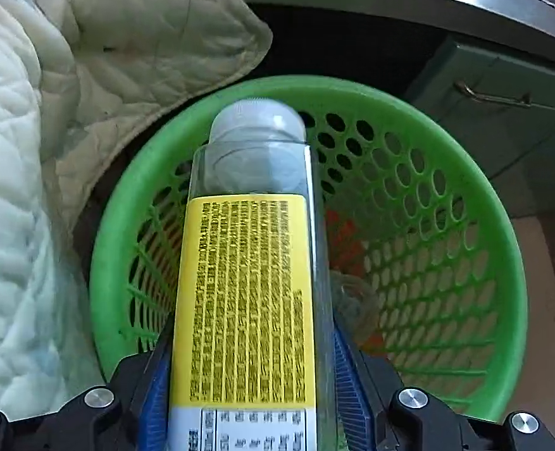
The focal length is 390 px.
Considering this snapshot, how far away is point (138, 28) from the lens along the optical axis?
210mm

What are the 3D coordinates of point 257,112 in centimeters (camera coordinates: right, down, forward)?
(-0.7, -4.1, 14.0)

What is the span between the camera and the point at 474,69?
0.324 m

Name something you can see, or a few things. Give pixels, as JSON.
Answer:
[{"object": "clear bottle", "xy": [247, 322]}]

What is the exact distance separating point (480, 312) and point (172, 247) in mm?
227

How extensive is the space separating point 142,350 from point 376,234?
0.237 m

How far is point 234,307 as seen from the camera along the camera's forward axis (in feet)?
0.316

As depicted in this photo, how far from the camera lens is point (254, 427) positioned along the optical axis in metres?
0.080

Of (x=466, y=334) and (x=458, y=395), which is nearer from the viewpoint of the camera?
(x=458, y=395)

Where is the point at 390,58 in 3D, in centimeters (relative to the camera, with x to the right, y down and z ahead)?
(10.6, -15.3, 32.6)

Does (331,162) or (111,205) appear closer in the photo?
(111,205)

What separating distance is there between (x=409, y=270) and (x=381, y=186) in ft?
0.275

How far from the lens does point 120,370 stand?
87mm

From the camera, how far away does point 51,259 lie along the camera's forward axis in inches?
7.60

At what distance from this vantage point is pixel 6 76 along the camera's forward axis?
0.432 ft

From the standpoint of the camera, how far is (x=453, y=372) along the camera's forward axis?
248mm

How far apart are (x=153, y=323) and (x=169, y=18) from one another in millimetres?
187

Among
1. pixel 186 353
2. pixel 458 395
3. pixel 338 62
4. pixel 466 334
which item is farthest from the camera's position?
pixel 338 62
